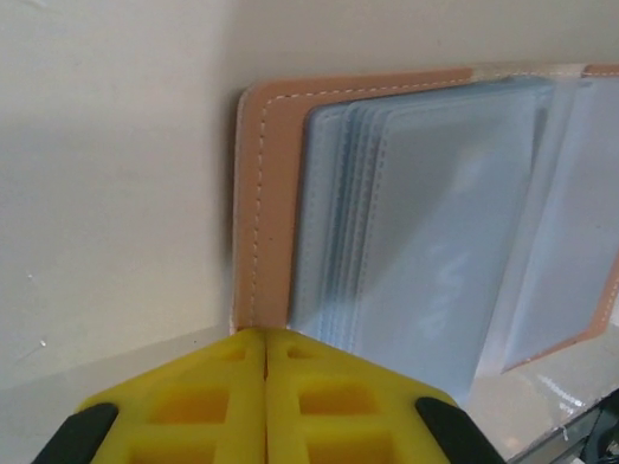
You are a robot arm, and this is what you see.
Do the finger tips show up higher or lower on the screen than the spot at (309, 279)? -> lower
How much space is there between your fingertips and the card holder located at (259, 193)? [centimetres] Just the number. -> 3.4
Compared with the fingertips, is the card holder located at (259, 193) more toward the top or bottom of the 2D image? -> top
